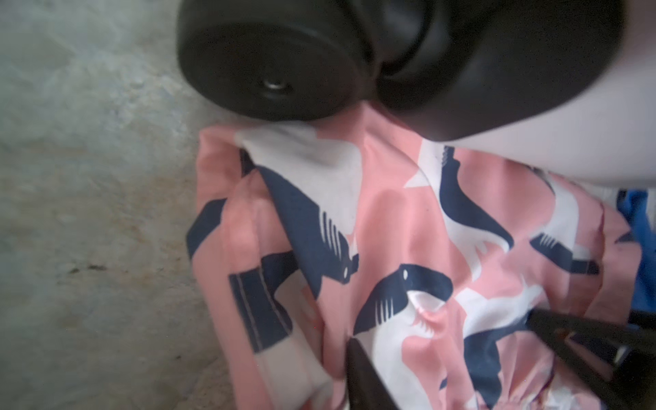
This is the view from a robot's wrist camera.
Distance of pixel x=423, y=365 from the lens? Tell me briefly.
0.109 meters or so.
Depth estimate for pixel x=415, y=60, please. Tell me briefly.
I'd estimate 0.072 meters.
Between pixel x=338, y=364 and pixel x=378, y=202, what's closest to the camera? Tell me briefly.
It looks like pixel x=338, y=364 is nearer.
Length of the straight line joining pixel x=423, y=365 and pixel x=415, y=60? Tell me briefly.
Straight line: 0.120 meters.
